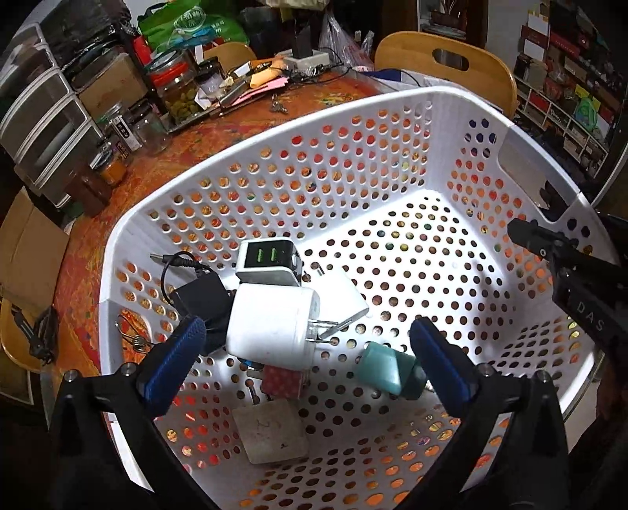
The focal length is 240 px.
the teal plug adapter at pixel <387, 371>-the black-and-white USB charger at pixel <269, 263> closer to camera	the teal plug adapter
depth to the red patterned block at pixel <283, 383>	0.16 m
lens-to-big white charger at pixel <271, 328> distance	0.15 m
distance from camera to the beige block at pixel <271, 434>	0.14 m
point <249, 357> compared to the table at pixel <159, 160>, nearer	point <249, 357>
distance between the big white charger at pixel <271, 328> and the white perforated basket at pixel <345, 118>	0.15 m
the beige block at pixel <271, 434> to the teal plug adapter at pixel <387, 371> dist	0.10 m
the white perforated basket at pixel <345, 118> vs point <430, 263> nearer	the white perforated basket at pixel <345, 118>
